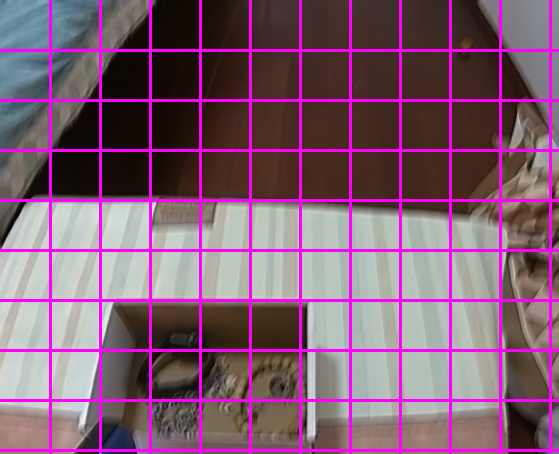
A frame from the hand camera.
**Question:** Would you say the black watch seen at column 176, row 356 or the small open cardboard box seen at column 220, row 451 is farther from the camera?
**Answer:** the black watch

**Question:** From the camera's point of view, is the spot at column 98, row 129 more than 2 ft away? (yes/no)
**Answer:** yes

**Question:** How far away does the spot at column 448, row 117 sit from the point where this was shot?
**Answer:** 4.8 ft

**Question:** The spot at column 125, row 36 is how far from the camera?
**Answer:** 3.5 ft

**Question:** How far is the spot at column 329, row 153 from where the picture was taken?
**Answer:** 4.5 ft

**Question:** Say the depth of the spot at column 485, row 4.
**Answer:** 6.0 ft

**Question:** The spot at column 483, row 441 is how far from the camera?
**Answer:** 1.3 ft

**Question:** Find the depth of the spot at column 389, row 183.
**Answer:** 4.2 ft

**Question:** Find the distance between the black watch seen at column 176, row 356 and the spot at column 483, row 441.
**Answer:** 0.9 ft

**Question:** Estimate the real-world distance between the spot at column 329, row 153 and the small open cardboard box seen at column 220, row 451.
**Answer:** 3.5 ft

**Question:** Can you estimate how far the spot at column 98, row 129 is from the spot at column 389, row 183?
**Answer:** 2.9 ft

